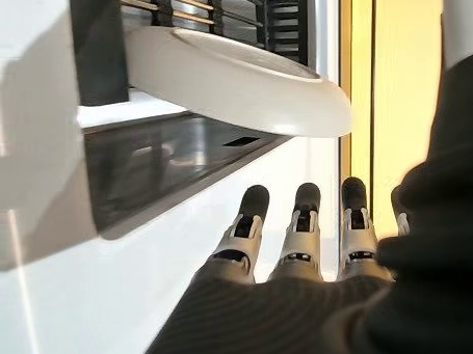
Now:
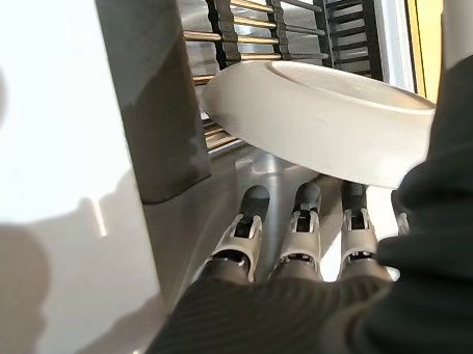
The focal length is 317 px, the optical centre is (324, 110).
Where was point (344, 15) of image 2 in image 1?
[283, 12]
